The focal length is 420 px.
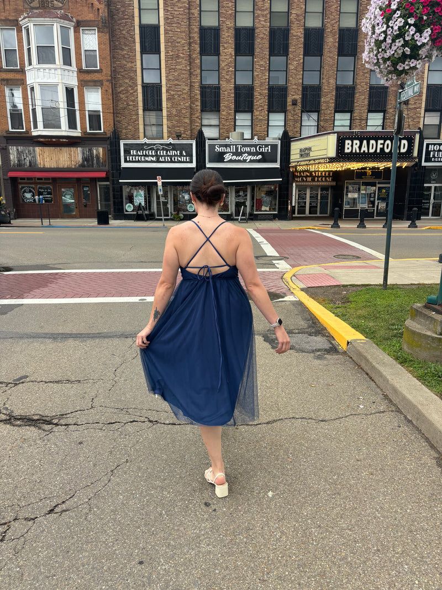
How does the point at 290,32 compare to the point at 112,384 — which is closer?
the point at 112,384

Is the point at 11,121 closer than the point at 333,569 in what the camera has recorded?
No

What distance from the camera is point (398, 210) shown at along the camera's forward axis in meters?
27.5

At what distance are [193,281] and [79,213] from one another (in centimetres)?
2623

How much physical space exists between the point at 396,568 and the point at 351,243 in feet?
45.6

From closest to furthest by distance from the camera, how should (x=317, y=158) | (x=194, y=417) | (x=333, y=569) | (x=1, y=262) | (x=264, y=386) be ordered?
(x=333, y=569) → (x=194, y=417) → (x=264, y=386) → (x=1, y=262) → (x=317, y=158)

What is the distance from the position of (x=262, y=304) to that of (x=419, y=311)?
262 centimetres

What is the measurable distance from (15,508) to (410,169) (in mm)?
28531

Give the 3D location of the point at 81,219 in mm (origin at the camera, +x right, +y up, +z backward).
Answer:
(-8699, 4685, -26453)

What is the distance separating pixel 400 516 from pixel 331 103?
2684 cm

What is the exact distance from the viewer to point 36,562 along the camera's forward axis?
2162mm

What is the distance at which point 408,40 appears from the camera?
4.82m

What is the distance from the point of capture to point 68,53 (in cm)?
2464

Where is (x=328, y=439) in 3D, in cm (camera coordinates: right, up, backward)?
(82, -111, -326)

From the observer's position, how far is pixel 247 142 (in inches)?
982

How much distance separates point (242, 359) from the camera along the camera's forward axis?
2.68 metres

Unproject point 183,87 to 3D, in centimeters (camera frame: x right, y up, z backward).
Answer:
(-220, 1223, -2498)

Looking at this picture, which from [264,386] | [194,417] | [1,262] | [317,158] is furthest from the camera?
[317,158]

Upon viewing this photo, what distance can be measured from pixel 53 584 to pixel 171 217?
25396mm

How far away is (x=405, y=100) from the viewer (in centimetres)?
623

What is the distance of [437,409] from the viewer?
334 cm

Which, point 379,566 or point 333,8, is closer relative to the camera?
point 379,566

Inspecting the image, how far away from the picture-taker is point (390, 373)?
159 inches
